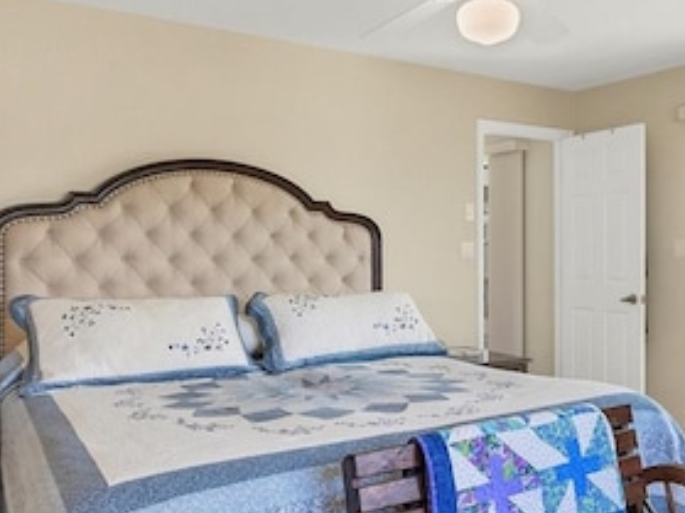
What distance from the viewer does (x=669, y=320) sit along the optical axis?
15.2ft

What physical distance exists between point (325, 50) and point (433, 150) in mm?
933

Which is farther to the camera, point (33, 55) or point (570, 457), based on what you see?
point (33, 55)

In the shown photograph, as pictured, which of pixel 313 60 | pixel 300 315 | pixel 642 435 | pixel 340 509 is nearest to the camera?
pixel 340 509

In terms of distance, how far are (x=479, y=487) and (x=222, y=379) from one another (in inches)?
63.2

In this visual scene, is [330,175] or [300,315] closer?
[300,315]

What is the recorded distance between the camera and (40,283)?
140 inches

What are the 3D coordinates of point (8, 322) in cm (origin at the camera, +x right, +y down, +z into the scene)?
(-145, 30, 349)

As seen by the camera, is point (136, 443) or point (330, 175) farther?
point (330, 175)

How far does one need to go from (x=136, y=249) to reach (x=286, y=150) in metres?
1.00

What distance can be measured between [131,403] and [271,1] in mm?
1968

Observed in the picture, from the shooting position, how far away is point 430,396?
2.67 m

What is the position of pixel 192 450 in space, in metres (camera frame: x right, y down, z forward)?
(-0.38, 0.51, 2.02)

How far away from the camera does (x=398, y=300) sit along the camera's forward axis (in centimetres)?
384

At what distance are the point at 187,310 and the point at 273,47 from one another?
1.64 metres

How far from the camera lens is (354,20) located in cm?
382

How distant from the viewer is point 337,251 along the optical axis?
168 inches

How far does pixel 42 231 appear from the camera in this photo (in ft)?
11.7

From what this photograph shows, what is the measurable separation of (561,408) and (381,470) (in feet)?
2.42

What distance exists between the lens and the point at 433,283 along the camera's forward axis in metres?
4.71

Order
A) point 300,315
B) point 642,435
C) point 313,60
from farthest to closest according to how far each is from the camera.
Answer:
point 313,60, point 300,315, point 642,435

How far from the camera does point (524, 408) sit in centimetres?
239

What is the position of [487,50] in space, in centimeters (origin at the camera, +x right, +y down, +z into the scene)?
(85, -119, 422)
